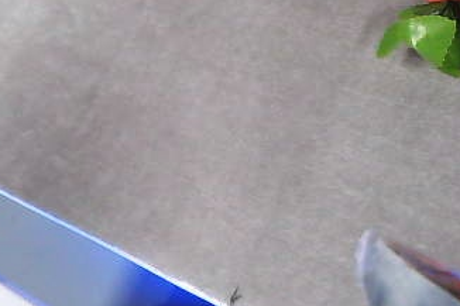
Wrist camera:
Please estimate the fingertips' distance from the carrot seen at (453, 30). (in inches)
8.7 in
